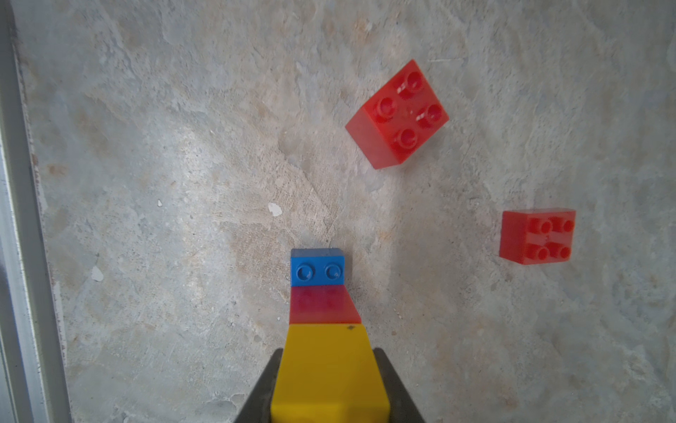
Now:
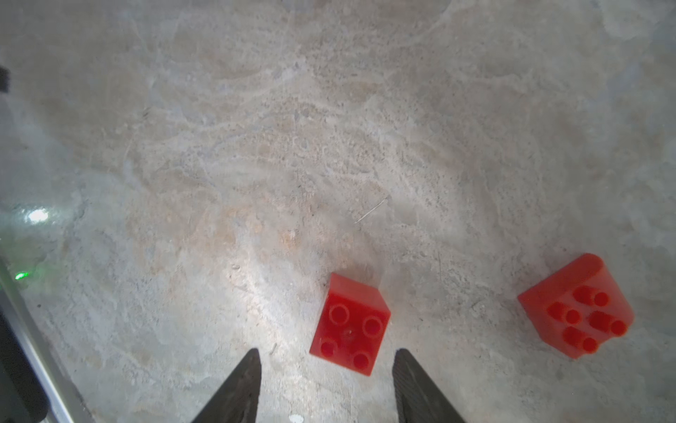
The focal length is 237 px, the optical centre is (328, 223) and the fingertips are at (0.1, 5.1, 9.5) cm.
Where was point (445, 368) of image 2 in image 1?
[423, 236]
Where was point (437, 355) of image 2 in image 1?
[423, 222]
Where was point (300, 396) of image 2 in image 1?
[291, 189]
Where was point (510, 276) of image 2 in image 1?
[508, 193]
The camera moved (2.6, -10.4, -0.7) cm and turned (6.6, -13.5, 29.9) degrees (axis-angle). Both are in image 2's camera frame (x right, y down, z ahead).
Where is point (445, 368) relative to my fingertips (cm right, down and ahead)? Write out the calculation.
Match in image 1: (423, 236)
Lens distortion: small
Corrected for the turn = (423, 236) rotated by (-6.6, 13.5, -29.9) degrees = (494, 194)
Disparity in y = 194 - 368 = -174 px
Pixels from centre = 194 - 223 = -29 px
Depth = (focal length * move down - pixels from centre * move ahead) / disparity = (237 * (-10.4) - (-29) * (-0.7)) / (-174) = (-2464.8 - 20.3) / (-174) = -2485.1 / (-174) = 14.3 cm
Right of the camera: about 7.1 cm
Down from the camera: about 8.2 cm
From the fingertips = (right, down, depth) - fingertips = (7.1, 8.2, 14.3) - (0.1, 5.1, 9.5) = (7.0, 3.1, 4.8) cm
Would the fingertips close on that exact spot? no
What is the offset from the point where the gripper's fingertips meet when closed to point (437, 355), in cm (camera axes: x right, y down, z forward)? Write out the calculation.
Match in image 1: (423, 222)
Lens distortion: small
Corrected for the turn = (423, 222) rotated by (-6.6, 13.5, -29.9) degrees = (484, 181)
Disparity in y = 181 - 355 = -174 px
Pixels from centre = 181 - 223 = -42 px
Depth = (focal length * move down - pixels from centre * move ahead) / disparity = (237 * (-10.4) - (-42) * (-0.7)) / (-174) = (-2464.8 - 29.4) / (-174) = -2494.2 / (-174) = 14.3 cm
Right of the camera: about 6.6 cm
Down from the camera: about 7.4 cm
From the fingertips = (right, down, depth) - fingertips = (6.6, 7.4, 14.3) - (0.1, 5.1, 9.5) = (6.5, 2.3, 4.8) cm
Would the fingertips close on that exact spot? no
